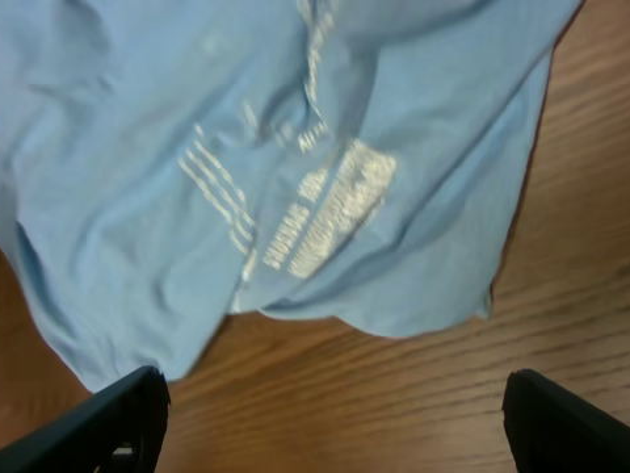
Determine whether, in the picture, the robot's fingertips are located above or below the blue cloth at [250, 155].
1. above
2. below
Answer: 2
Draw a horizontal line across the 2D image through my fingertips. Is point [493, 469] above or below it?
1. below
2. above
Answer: 1
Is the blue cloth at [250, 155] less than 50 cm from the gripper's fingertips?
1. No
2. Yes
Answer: 2
